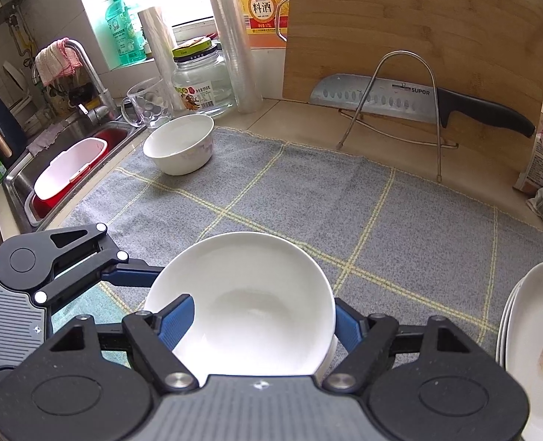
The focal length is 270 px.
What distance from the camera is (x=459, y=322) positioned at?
0.636 ft

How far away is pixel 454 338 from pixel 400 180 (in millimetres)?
280

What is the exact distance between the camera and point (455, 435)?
1.21 inches

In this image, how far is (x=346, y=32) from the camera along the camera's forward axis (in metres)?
0.29

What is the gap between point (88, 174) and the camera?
17.56 inches

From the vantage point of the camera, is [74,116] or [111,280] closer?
[111,280]

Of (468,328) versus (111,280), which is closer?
(111,280)

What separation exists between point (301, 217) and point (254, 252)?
0.15 m

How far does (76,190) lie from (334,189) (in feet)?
1.51

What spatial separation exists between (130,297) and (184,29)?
0.70m

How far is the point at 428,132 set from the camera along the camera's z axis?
0.29 meters

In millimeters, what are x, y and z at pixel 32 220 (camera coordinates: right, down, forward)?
(-521, -10, 436)

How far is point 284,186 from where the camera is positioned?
1.102 ft

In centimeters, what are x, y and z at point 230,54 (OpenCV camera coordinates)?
(-6.6, -28.4, 40.6)

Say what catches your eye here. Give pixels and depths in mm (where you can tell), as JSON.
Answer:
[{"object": "grey checked cloth", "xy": [307, 190], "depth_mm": 322}, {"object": "deeper white bowl", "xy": [179, 144]}, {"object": "worktop", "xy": [307, 120], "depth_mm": 437}]

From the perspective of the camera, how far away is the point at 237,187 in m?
0.35

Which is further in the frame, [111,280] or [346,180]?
[346,180]

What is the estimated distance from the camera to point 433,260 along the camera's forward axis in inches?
9.44
